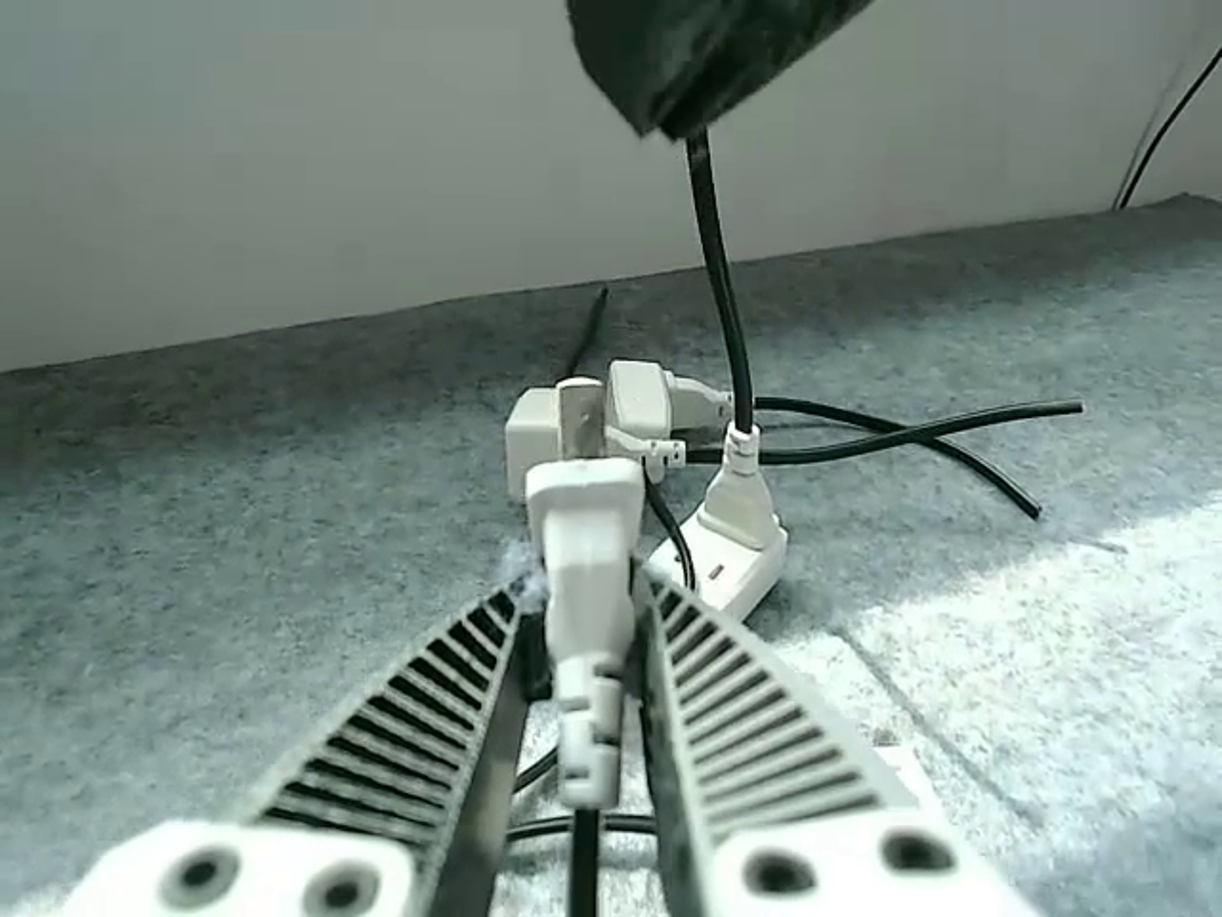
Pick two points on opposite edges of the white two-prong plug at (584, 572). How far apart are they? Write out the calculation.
True span ~ 6.1 cm
Opposite edges: (584, 381), (584, 807)
Span in the image = 807 - 381 = 426 px
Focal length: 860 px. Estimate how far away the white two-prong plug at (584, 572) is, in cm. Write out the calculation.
Depth = focal length * true span / span in the image = 860 * 6.1 / 426 = 12.3 cm
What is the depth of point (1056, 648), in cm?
25.8
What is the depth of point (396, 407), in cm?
35.7
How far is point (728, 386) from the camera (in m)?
0.384
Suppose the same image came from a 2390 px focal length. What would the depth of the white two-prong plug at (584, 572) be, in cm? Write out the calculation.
Depth = focal length * true span / span in the image = 2390 * 6.1 / 426 = 34.2 cm
